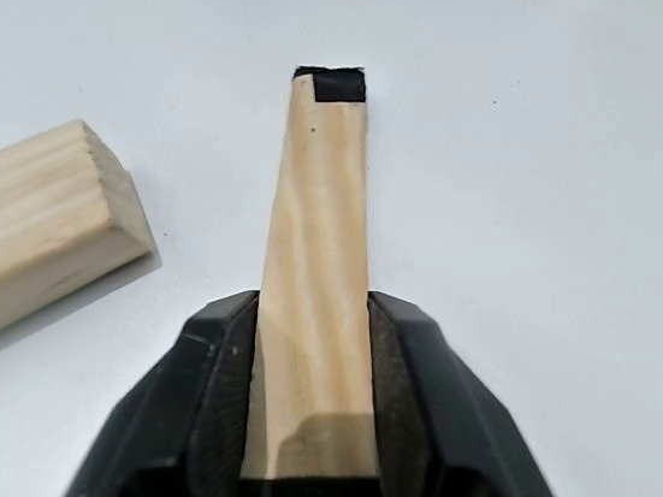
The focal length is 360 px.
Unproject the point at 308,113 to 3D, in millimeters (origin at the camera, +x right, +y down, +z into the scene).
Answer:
(-8, -45, 126)

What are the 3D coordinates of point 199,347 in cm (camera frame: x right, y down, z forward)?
(-2.5, 1.9, 6.7)

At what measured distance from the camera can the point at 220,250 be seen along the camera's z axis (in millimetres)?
114

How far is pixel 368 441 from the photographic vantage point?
78mm

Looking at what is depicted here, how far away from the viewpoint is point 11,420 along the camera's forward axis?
0.283 feet

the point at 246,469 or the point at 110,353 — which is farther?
the point at 110,353

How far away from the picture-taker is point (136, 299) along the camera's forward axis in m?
0.104

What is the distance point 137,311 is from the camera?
0.103 metres

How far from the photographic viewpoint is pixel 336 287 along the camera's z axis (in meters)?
0.096

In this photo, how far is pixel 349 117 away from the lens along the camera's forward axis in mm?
125

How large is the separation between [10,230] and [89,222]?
1.9 cm

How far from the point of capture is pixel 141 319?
102 millimetres

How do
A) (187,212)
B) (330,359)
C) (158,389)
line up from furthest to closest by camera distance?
1. (187,212)
2. (330,359)
3. (158,389)

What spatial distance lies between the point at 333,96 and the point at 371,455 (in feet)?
0.363

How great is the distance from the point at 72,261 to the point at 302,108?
84 millimetres

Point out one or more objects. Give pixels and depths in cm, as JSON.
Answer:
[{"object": "short crossbar", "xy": [320, 172], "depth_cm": 11.5}]

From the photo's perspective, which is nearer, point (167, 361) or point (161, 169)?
point (167, 361)

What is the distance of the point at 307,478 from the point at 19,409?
77mm
